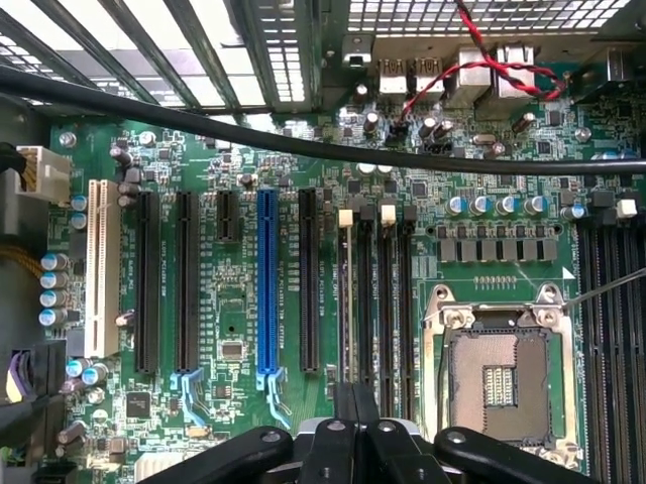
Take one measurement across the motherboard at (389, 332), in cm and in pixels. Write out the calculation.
Real size ≈ 27.3 cm
Endpoints: (43, 295), (583, 354)
Apparent size = √((583 - 43)² + (354 - 295)²) = 543 px
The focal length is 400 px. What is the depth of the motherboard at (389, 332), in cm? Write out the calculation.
Depth = focal length · real size / apparent size = 400 · 27.3 / 543 = 20.1 cm
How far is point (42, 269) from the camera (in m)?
0.201
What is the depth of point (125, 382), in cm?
20.0
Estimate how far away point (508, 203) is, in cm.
19.9
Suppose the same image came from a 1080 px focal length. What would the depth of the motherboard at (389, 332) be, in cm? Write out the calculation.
Depth = focal length · real size / apparent size = 1080 · 27.3 / 543 = 54.3 cm
